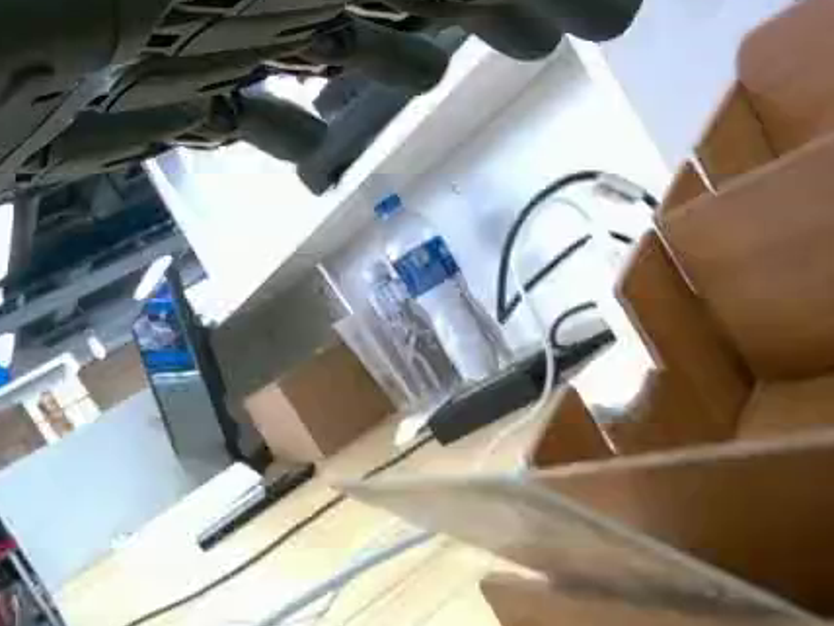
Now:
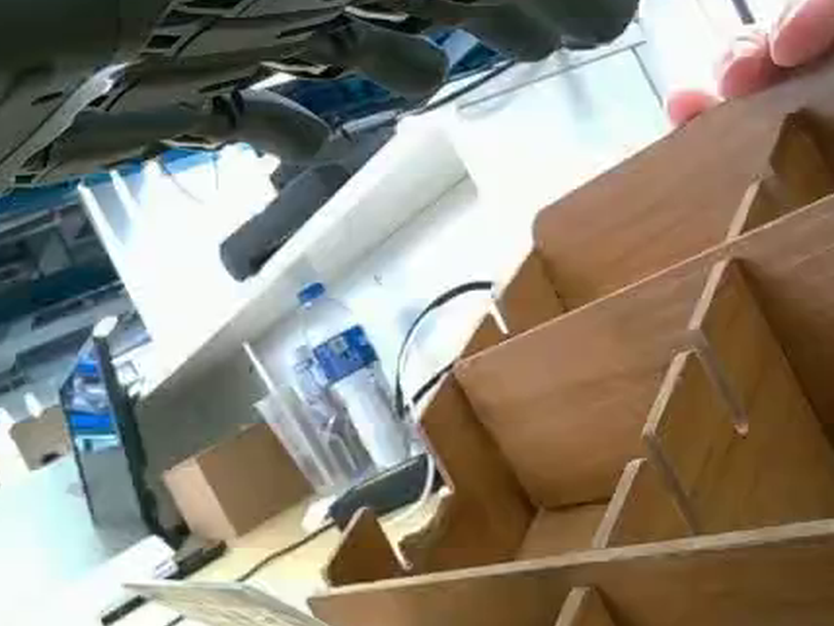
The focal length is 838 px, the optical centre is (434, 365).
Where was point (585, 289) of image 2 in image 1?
[801, 127]
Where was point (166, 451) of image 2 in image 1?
[246, 377]
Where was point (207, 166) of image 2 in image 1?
hidden
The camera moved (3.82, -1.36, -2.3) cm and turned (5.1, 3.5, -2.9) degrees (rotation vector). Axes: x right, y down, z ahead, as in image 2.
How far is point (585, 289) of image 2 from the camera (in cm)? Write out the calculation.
Match in image 1: (801, 127)
Lens distortion: small
Corrected for the turn = (801, 127) rotated by (-5.1, -3.5, 2.9) degrees = (744, 227)
Shift in x = 744 − 585 = 159 px
Pixels from centre = 744 − 434 = 310 px
Depth = (focal length × move right − pixels from centre × move ahead) ÷ shift = (838 × 3.82 − 310 × (-2.3)) ÷ 159 = (3201.16 − (-713)) ÷ 159 = 3914.16 ÷ 159 = 24.6 cm
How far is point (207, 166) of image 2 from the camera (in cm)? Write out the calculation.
Match in image 1: hidden, so can't triangulate
Depth by eye ≈ 411.5 cm
